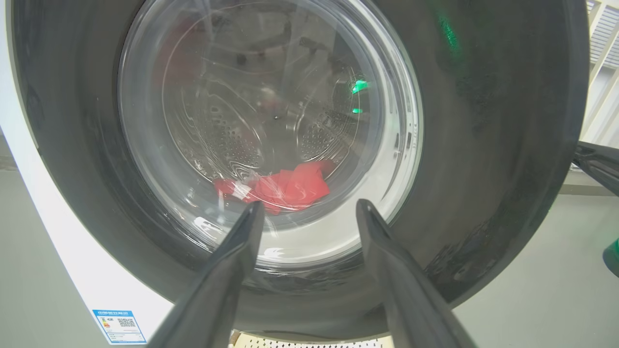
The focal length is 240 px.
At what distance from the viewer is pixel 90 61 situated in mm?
202

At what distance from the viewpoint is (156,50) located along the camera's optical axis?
240 millimetres

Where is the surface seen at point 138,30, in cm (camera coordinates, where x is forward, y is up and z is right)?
(21.9, 13.4, -16.6)

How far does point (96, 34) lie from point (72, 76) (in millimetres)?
43

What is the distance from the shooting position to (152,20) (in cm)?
21.9

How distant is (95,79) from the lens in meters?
0.212

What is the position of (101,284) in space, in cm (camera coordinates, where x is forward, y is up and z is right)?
(34.5, -17.9, -32.1)

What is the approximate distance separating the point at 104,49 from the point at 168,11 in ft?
0.226

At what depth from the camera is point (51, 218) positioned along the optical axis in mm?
282

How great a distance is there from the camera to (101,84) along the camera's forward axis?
221 mm

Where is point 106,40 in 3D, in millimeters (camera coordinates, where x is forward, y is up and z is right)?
(204, 117, -187)

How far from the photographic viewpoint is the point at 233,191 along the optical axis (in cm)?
35.7

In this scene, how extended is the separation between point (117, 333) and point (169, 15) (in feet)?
1.750

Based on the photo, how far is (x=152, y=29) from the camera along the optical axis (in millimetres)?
224

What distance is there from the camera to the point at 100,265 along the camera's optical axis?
32.8 cm

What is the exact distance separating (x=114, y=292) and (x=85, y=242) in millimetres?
109
